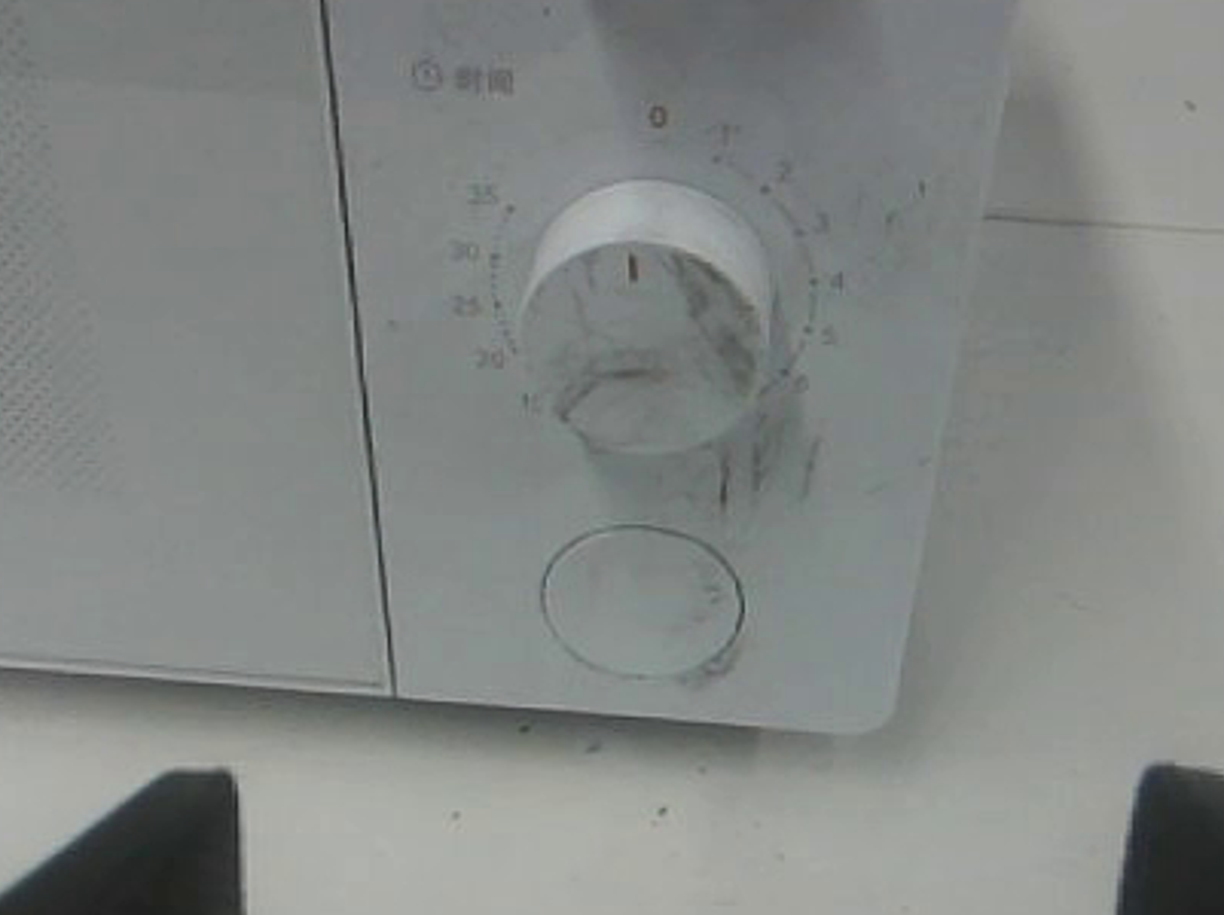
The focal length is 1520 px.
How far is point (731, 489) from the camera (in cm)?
25.1
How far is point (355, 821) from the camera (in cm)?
28.6
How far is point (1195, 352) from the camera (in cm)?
43.2
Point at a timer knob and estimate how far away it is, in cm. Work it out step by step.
Pixel: (648, 309)
Endpoints: (618, 449), (680, 188)
Size in the image = sqrt((680 - 618)^2 + (449 - 188)^2) = 268 px
Physical size: about 3.9 cm
Distance = focal length * physical size / size in the image = 1520 * 3.9 / 268 = 22.1 cm
